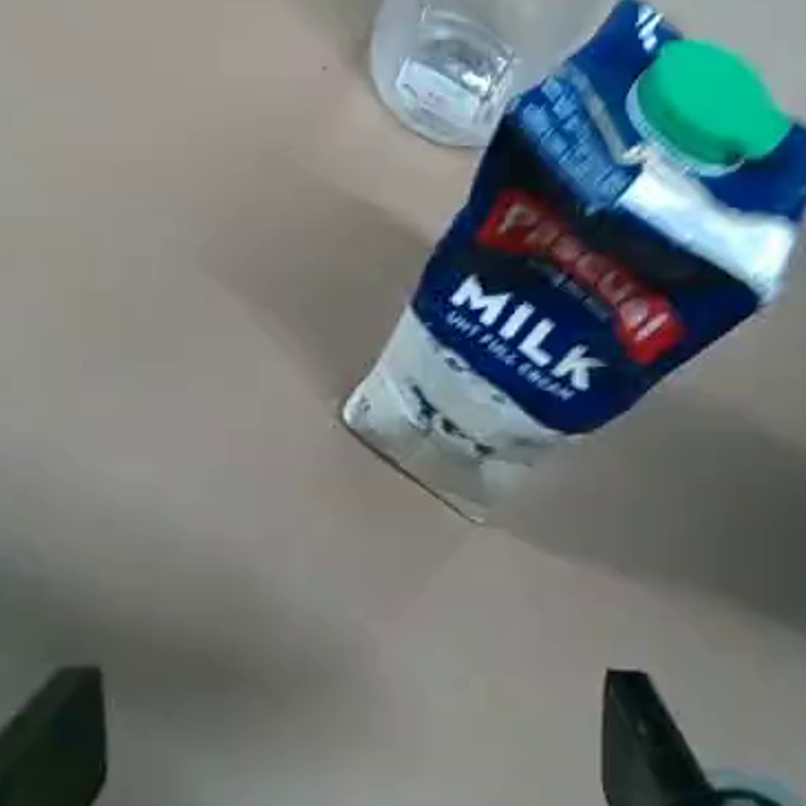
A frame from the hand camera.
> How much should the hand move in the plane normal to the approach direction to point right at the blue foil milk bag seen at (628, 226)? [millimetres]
The alignment correction needed for the blue foil milk bag seen at (628, 226) in the gripper's own frame is 55 mm right and 85 mm up.
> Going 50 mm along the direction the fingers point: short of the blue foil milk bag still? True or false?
False
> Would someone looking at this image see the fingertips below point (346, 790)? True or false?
False.
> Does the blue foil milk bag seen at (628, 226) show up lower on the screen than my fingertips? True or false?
False.
